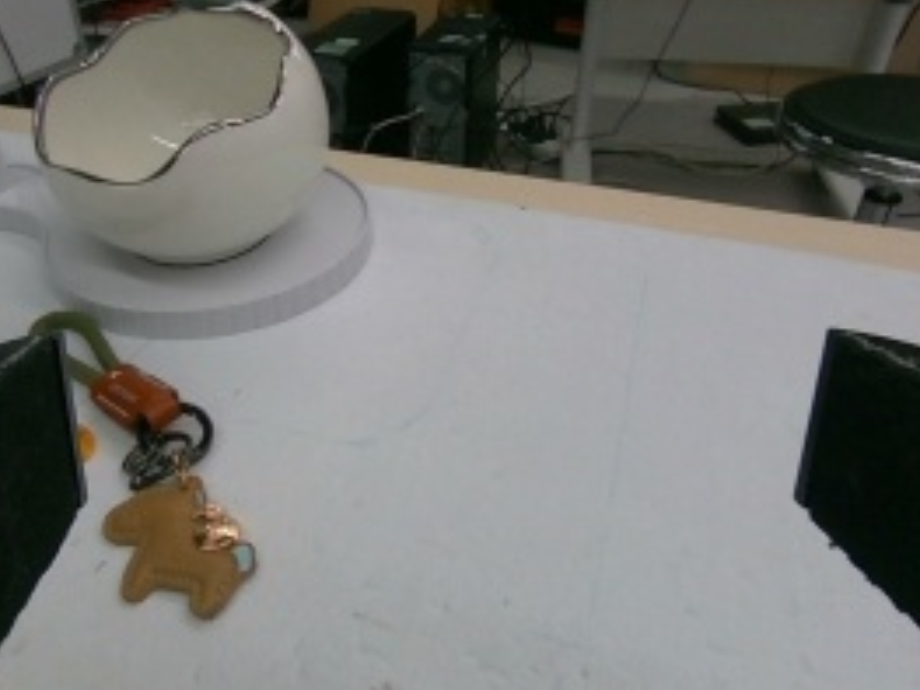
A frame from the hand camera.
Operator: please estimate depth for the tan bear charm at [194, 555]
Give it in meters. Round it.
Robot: 0.24 m.
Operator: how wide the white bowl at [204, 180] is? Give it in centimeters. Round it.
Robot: 12 cm.
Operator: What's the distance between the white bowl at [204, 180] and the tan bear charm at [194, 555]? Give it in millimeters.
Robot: 148 mm.
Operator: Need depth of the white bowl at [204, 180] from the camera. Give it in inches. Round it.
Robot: 12 in.
